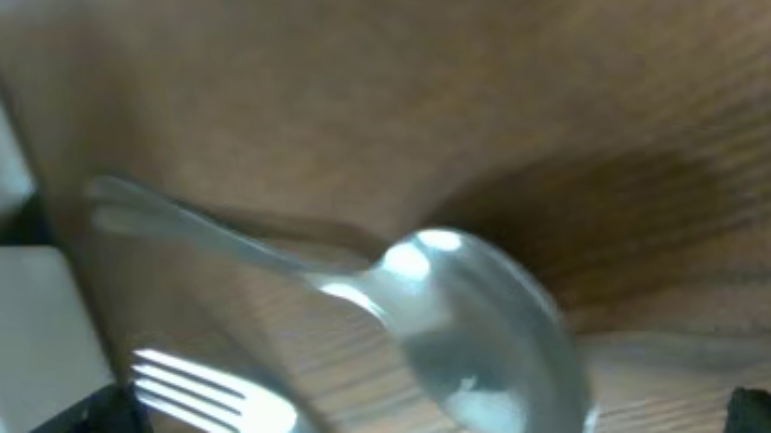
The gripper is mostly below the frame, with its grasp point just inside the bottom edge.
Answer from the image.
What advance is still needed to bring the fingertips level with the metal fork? 8.8 centimetres
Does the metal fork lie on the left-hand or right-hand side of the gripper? Left
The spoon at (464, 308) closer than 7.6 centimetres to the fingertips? Yes
